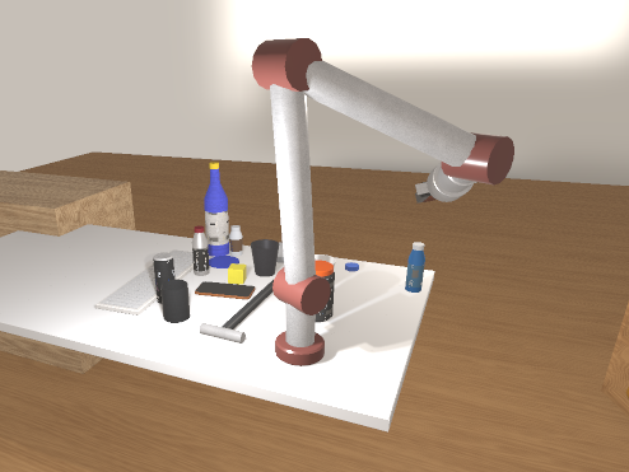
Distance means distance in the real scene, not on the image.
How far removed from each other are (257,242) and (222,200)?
19.1cm

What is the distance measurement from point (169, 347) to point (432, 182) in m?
0.676

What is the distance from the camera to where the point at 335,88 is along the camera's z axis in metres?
0.903

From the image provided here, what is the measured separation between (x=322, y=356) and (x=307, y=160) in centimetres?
42.8

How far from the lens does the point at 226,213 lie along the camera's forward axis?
1652 millimetres

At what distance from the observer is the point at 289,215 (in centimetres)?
99.0

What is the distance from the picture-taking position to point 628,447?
1835 millimetres

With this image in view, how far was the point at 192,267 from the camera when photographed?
1.563 m

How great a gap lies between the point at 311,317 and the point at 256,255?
46.7cm

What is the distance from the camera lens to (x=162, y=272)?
1.297 meters

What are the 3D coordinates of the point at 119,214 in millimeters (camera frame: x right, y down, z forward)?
(-847, -98, 2161)

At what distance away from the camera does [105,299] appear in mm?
1314

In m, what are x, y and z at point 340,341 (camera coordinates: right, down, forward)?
(0.058, 0.243, 1.196)

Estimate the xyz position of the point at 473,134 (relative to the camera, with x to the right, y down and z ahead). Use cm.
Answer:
(27.4, -17.7, 98.3)

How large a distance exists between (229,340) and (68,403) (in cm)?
108.8

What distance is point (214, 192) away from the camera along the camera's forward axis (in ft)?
5.312

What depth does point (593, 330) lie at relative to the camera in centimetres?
260.9
